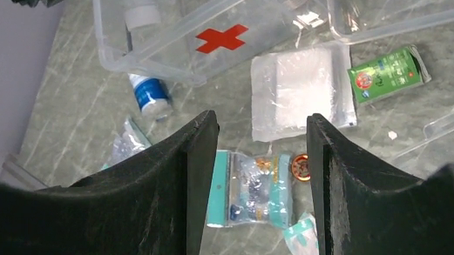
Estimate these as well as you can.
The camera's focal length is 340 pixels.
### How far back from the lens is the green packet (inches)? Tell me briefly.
The depth of the green packet is 11.4 in.

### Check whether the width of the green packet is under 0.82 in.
no

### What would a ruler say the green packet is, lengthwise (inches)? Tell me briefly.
The estimate for the length of the green packet is 2.4 in.

